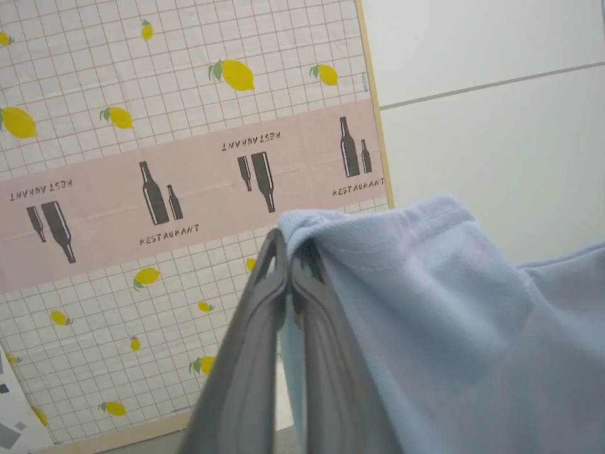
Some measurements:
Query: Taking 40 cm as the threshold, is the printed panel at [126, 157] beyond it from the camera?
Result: Yes
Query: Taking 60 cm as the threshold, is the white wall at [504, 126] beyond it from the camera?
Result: Yes
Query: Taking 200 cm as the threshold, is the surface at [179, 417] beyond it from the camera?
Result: No
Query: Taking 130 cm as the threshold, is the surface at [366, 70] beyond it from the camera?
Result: No
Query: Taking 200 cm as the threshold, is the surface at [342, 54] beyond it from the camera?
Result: No
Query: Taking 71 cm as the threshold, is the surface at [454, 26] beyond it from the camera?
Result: Yes
